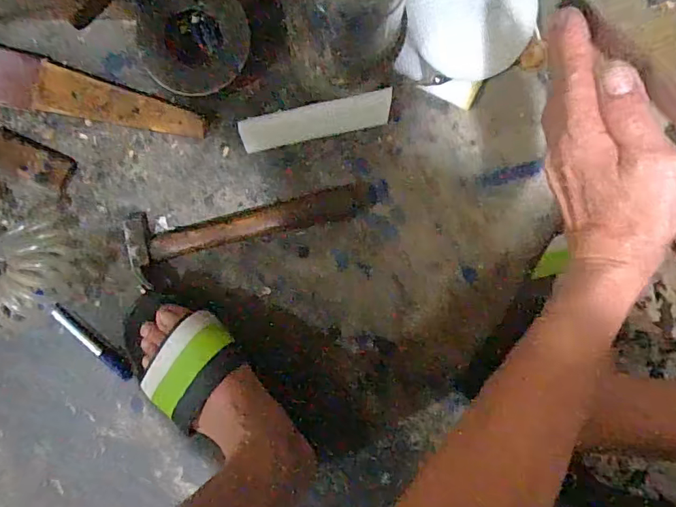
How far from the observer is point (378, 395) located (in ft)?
1.68

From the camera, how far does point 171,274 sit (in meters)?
0.49

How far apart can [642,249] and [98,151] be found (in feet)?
1.59

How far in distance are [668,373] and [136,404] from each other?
1.786 ft

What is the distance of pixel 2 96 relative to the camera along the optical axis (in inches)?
18.98

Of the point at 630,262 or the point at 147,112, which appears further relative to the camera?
the point at 147,112

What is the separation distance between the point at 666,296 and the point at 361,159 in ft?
0.99

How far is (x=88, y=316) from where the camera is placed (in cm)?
51.1

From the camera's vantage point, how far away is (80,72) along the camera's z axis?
1.593ft

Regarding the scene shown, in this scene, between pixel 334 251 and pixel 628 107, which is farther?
pixel 334 251

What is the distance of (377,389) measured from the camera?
0.51 meters

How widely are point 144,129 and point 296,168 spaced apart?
0.17 meters

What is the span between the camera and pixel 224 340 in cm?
48.8

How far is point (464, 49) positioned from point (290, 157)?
0.20 metres

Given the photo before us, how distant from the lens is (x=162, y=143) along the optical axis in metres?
0.50

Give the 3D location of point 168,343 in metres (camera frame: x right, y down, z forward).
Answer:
(-0.164, 0.087, 0.463)

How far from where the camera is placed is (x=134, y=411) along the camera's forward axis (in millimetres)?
520

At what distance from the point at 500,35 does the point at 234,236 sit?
1.085 feet

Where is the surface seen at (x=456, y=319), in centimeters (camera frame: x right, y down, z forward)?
(12.4, 6.9, 52.3)

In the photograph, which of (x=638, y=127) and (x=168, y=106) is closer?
(x=638, y=127)

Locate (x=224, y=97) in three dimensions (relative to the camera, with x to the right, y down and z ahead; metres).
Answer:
(-0.117, -0.161, 0.495)
